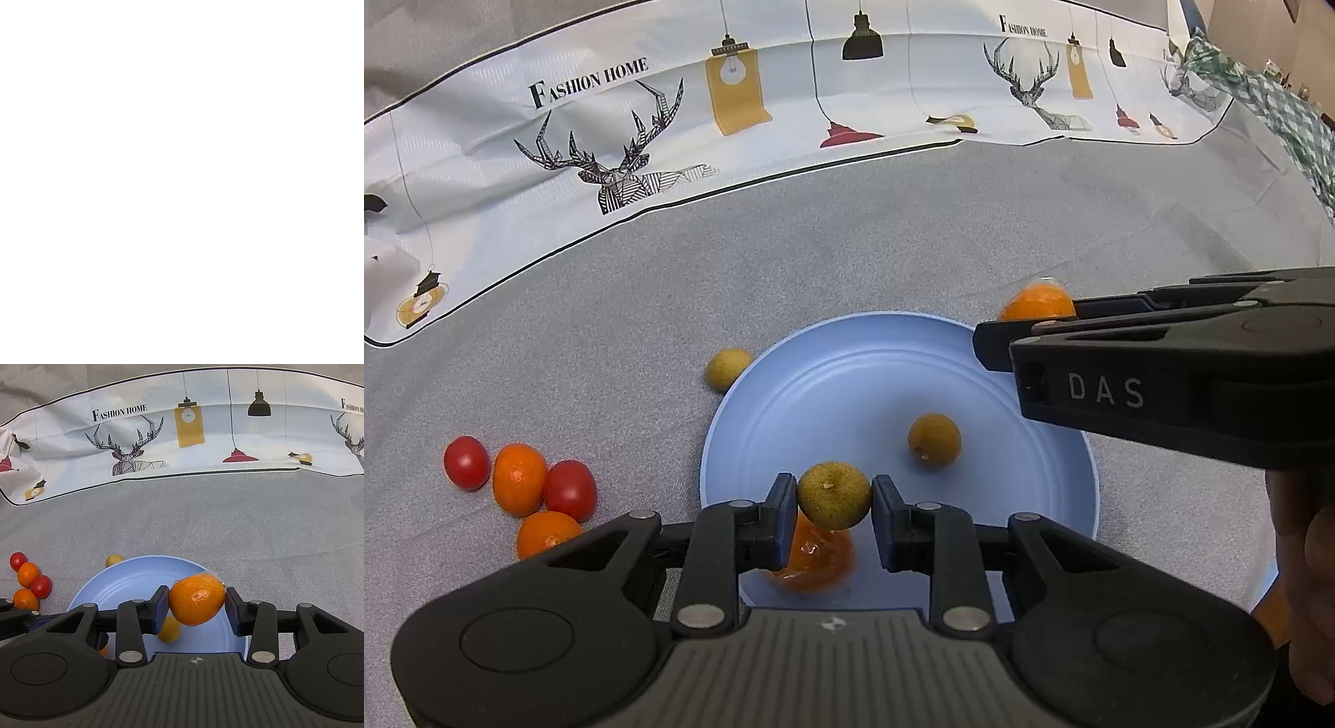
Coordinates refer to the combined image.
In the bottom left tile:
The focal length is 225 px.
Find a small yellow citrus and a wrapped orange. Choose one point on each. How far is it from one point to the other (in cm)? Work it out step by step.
Small yellow citrus: at (170, 629), depth ≈ 20.9 cm
Wrapped orange: at (197, 599), depth ≈ 12.7 cm
Offset in the image plane ≈ 6.1 cm
Depth offset = 20.9 - 12.7 = 8.2 cm
Straight-line distance = sqrt(offset in the image plane^2 + depth offset^2) = sqrt(6.1^2 + 8.2^2) = 10.2 cm
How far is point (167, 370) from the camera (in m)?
0.391
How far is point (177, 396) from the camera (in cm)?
43.2
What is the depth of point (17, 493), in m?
0.404
